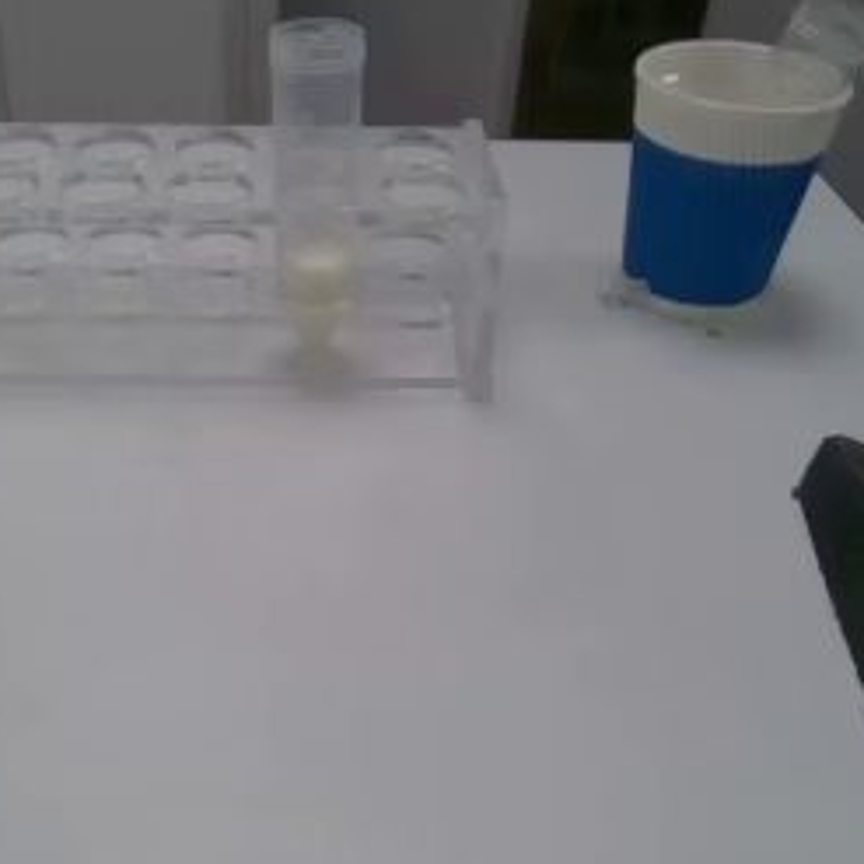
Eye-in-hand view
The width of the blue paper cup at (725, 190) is 64 mm.
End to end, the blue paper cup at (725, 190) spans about 103 mm.
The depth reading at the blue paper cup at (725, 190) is 416 mm.
